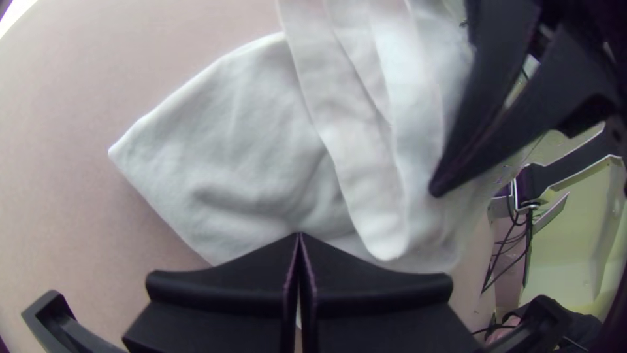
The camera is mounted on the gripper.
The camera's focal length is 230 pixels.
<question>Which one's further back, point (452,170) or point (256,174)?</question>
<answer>As for point (452,170) and point (256,174), the farther away is point (256,174).</answer>
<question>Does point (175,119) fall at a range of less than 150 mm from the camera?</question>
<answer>yes</answer>
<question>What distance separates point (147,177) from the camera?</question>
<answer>Point (147,177) has a depth from the camera of 91 mm.</answer>
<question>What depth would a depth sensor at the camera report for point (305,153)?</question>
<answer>From where the picture was taken, point (305,153) is about 115 mm away.</answer>
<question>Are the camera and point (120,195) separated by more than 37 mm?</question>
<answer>yes</answer>
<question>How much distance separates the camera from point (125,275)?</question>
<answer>From where the picture was taken, point (125,275) is about 79 mm away.</answer>
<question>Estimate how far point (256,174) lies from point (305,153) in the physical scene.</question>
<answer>Measured in 3D, the distance from point (305,153) to point (256,174) is 28 mm.</answer>
